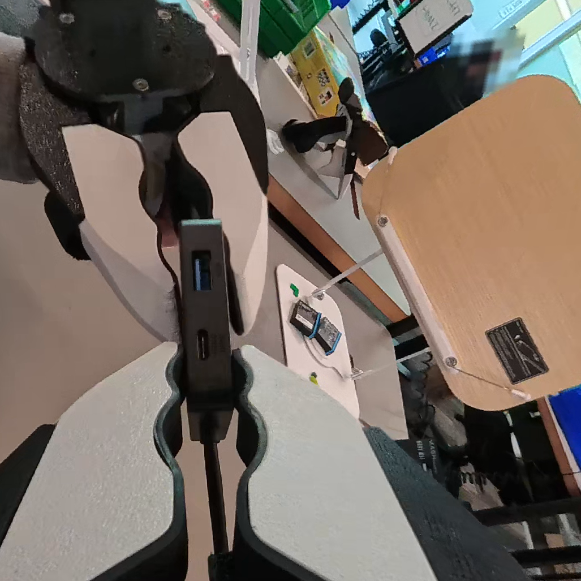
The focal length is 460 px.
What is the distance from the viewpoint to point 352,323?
833mm

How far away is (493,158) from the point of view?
61.6 centimetres

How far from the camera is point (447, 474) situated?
2.254 meters

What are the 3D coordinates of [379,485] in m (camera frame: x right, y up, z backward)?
(0.015, -0.036, -0.080)

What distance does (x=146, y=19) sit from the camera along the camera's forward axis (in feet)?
0.677

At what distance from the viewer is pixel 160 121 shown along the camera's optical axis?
0.202 meters

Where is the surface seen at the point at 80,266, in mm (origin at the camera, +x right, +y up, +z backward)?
(-196, 18, -404)

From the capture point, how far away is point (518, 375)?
577mm

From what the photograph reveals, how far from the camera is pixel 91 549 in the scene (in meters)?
0.059

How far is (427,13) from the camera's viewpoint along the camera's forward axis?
2928mm

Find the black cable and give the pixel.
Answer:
(216, 529)
